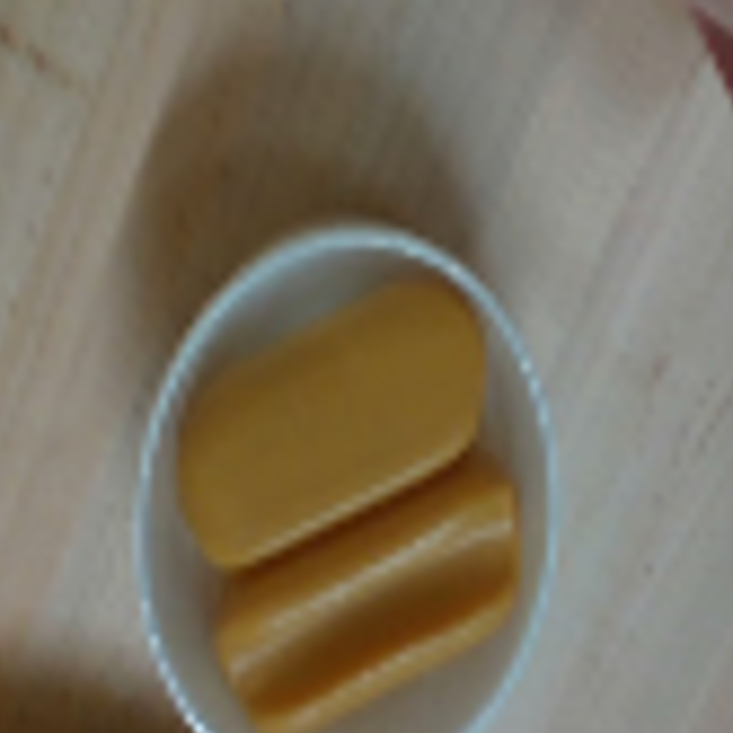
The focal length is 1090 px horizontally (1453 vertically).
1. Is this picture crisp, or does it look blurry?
It looks blurry and low in resolution.
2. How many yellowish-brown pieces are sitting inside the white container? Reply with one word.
Two
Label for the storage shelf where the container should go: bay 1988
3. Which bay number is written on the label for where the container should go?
The label says bay 1988.
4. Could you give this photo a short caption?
Container on a wooden surface
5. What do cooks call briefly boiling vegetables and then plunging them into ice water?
Blanching
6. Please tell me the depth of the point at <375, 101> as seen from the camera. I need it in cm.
29 centimetres
